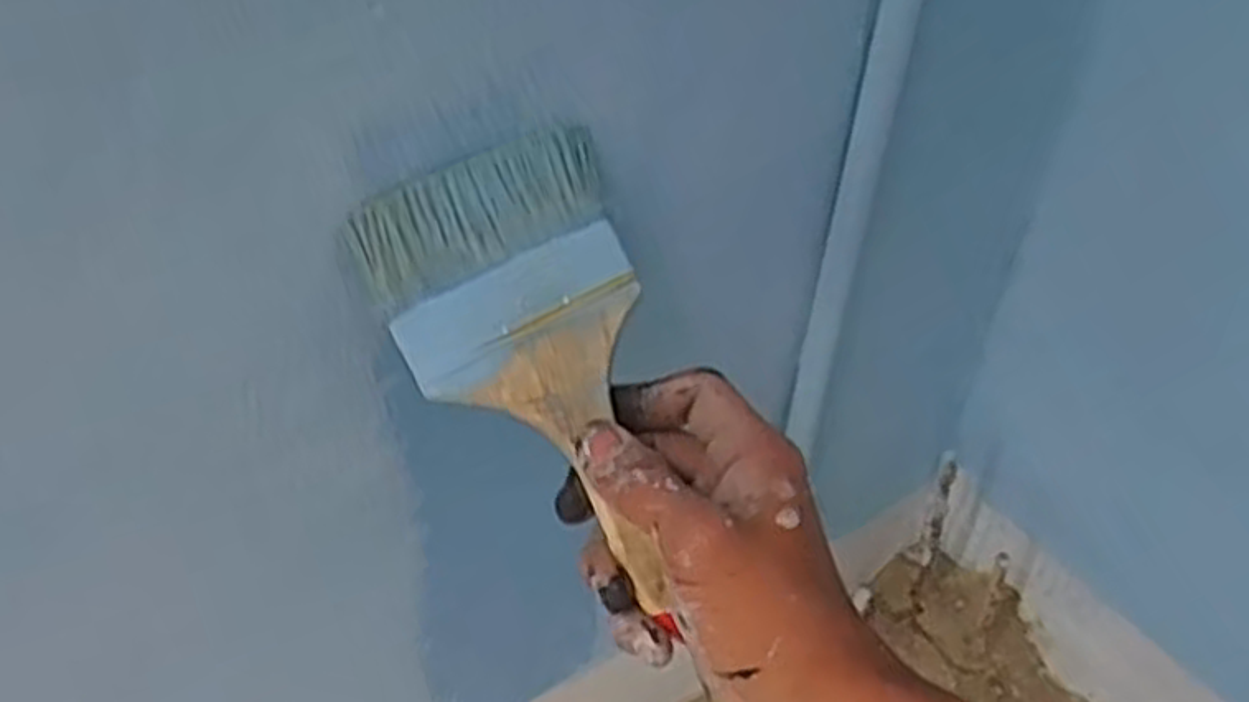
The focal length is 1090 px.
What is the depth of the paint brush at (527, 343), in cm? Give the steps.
Edge pixels: (504, 144), (669, 636)
Real size across the line of sight ≈ 19.5 cm
Size in the image = √((669 − 504)² + (636 − 144)²) = 519 px
Depth = focal length × real size / size in the image = 1090 × 19.5 / 519 = 41.0 cm
